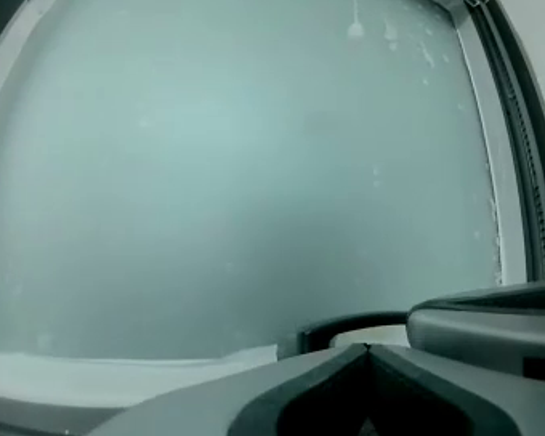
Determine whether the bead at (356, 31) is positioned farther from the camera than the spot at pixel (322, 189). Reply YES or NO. YES.
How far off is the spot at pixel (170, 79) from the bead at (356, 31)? 28.2 cm.
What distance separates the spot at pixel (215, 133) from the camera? 24.4 cm.
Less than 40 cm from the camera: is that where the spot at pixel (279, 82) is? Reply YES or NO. YES.
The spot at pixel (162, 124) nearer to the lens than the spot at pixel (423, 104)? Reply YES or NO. YES.
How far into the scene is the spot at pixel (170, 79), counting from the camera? 24.4 cm.
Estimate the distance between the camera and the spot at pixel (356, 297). 23.9 cm.
